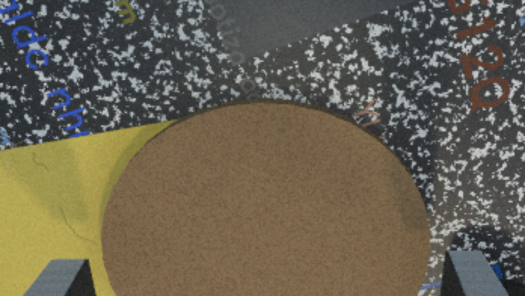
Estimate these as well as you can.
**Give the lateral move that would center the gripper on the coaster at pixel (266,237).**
0.2 centimetres to the left

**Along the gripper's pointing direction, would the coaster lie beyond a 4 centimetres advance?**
no

